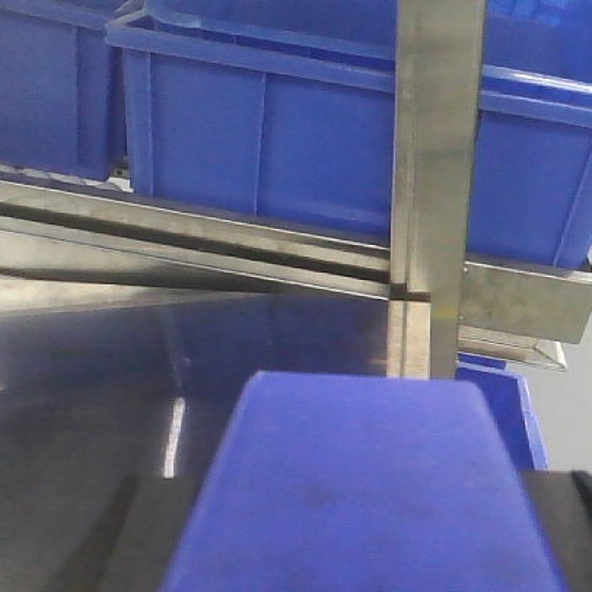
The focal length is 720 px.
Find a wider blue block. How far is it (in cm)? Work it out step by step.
Location: (363, 557)
Edges: (184, 536), (541, 536)
Span in the image = 541 − 184 = 357 px
Physical span ≈ 3.9 cm
Depth = focal length × physical span ÷ span in the image = 720 × 3.9 ÷ 357 = 7.9 cm
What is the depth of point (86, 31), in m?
0.664
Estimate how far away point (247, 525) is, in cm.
8.2
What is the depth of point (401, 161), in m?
0.570
